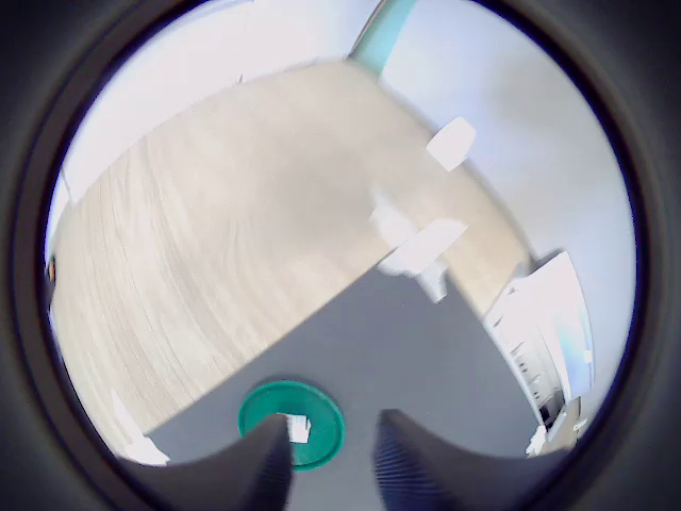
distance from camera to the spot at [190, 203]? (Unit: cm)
About 25.2 centimeters from the camera.
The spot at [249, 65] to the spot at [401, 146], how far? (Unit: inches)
I get 9.9 inches.
